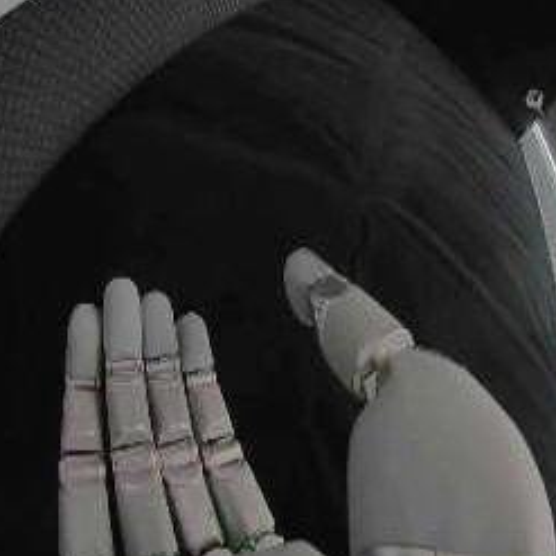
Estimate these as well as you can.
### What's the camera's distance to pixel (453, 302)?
31.3 inches

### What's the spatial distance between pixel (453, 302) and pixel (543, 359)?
22.3 inches

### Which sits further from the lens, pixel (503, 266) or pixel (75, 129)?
pixel (503, 266)

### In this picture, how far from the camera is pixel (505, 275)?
39.4 inches

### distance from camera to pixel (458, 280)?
33.4 inches

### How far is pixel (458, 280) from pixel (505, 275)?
14.3 inches

